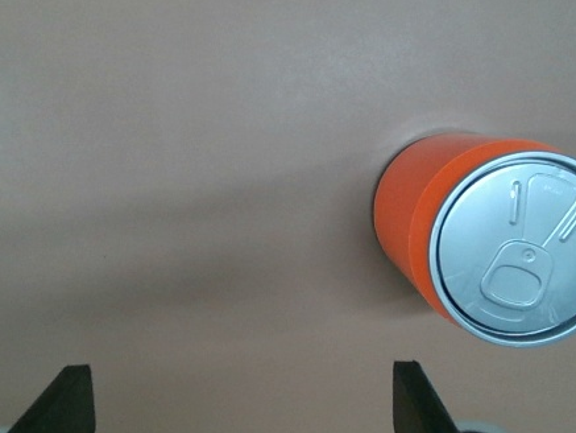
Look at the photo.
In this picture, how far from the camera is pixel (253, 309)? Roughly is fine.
Close to 0.65 m.
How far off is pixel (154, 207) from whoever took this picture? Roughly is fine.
The depth is 0.62 m.
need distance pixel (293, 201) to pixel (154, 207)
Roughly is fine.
Approximately 0.17 m.
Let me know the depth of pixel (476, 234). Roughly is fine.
Its depth is about 0.42 m.
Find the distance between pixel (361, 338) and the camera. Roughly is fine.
Estimated at 0.66 m.
